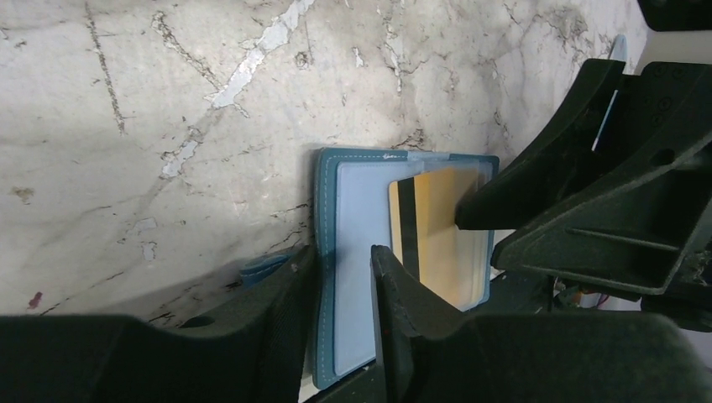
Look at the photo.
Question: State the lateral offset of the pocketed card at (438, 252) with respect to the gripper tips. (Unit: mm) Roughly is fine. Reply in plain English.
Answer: Should be 52mm right.

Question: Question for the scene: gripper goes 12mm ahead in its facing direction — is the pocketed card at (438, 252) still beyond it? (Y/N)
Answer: Y

